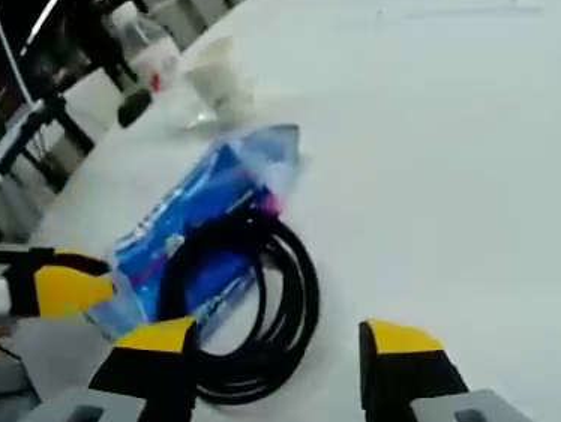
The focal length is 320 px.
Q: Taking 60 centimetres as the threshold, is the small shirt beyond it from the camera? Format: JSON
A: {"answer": null}
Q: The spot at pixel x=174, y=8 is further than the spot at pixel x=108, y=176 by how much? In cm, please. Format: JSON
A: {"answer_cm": 273.4}
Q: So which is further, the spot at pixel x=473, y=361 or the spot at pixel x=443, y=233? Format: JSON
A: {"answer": "spot at pixel x=443, y=233"}
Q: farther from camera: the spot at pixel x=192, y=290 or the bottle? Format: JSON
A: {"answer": "bottle"}
